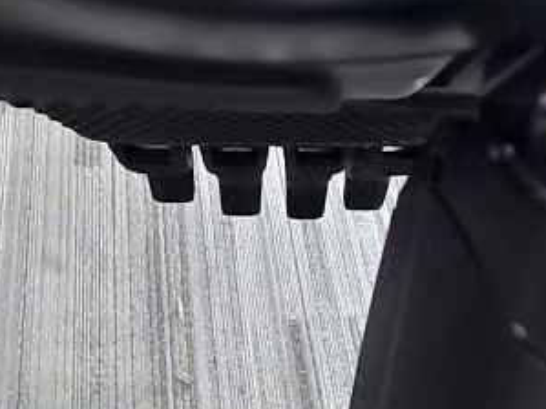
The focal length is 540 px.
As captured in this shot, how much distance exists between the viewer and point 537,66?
2.14 inches

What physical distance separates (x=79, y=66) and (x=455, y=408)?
0.05m

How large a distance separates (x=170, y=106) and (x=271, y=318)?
596mm

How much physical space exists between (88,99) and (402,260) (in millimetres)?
43

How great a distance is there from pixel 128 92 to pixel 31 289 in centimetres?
60.8

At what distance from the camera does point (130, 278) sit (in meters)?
0.63

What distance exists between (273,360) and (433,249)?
0.59m

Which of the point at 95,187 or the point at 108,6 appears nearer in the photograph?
the point at 108,6

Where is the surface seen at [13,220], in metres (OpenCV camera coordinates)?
(-0.303, 0.019, 0.635)

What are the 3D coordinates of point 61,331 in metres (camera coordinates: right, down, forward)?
(-0.232, 0.140, 0.591)

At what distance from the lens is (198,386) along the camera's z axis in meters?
0.59

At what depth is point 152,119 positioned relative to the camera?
0.236 feet

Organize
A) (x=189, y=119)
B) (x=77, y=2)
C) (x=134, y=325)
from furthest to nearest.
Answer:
(x=134, y=325)
(x=189, y=119)
(x=77, y=2)

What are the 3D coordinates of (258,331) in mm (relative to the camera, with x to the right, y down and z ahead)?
(-17, 150, 633)

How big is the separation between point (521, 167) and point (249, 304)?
0.61 metres

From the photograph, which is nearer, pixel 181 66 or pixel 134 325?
pixel 181 66

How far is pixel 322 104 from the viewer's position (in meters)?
0.06

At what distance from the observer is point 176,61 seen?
0.06 meters

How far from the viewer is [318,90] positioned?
58 millimetres

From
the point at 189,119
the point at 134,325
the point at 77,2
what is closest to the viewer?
the point at 77,2

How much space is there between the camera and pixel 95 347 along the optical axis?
1.937 feet

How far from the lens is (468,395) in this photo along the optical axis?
48 mm

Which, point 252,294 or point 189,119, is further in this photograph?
point 252,294
